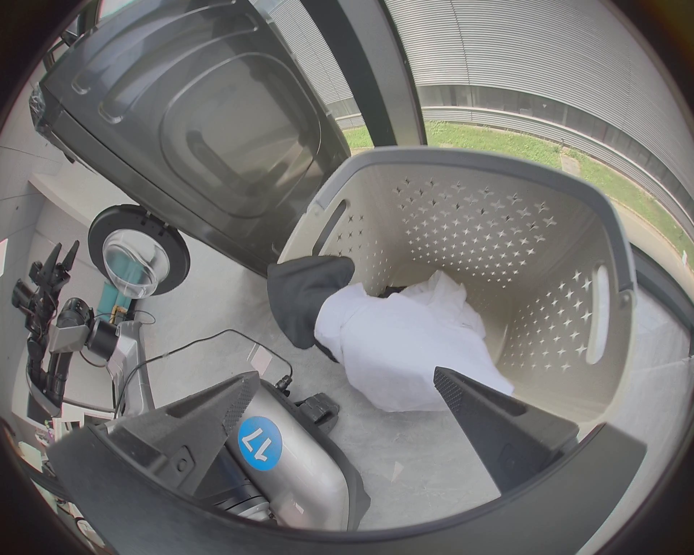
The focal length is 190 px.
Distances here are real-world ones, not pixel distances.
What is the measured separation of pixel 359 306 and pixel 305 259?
9.4 cm

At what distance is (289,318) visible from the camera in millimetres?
192

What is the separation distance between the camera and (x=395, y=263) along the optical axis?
0.514 meters

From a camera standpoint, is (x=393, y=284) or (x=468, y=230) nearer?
(x=468, y=230)

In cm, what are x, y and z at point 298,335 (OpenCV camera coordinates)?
(-5.3, 6.3, 19.5)

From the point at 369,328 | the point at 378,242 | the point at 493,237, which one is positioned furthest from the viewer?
the point at 378,242

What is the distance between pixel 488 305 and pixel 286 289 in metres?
0.498

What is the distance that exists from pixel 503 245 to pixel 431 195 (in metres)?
0.161

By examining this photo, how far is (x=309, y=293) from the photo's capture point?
7.85 inches

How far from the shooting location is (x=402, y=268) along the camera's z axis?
0.531 meters

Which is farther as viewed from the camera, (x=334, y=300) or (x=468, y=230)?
(x=468, y=230)

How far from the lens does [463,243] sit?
331mm

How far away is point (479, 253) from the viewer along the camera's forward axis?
13.08 inches

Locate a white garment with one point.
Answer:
(405, 343)

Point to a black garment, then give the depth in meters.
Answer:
[304,289], 0.203 meters

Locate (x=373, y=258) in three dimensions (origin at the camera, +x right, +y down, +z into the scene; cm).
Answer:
(5.8, -4.3, 41.5)

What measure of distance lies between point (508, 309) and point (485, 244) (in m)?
0.238

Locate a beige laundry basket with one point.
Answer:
[463, 163]

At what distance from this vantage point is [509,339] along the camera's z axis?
37.4cm

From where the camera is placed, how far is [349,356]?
17.9 centimetres
